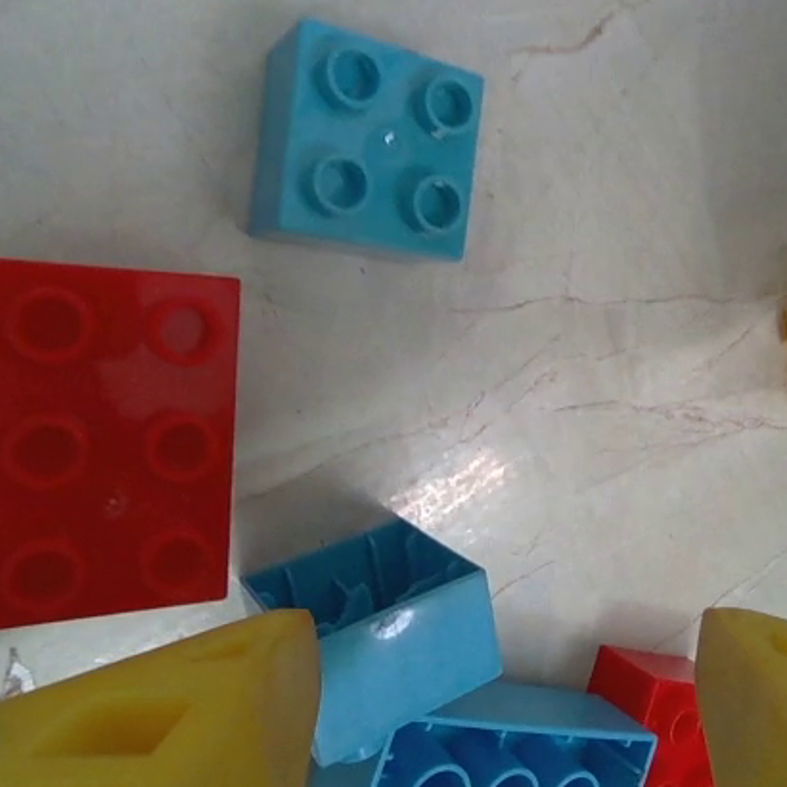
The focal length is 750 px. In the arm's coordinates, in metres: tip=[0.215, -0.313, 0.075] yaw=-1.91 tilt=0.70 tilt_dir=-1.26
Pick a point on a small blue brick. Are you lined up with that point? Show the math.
Small blue brick: pixel (368, 125)
Where the gripper would land if lowered straight down: (415, 592)
Error right in the image ≈ -0.002 m
Error up in the image ≈ 0.071 m
Image right, in the arm's axes = (cos(yaw), sin(yaw)) = (cos(-1.91), sin(-1.91)) = (-0.333, -0.943)
Image up, in the arm's axes = (-sin(yaw), cos(yaw)) = (0.943, -0.333)
Move = error right · image right + error up · image up = -0.002 · (-0.333, -0.943) + 0.071 · (0.943, -0.333) = (0.068, -0.022) m
New position = tip + move = (0.215, -0.313) + (0.068, -0.022) = (0.283, -0.335) m
Distance to move = √(0.068² + (-0.022)²) = 0.071 m
Lined up (within 0.02 m)? 0.071 ≥ 0.02, so no
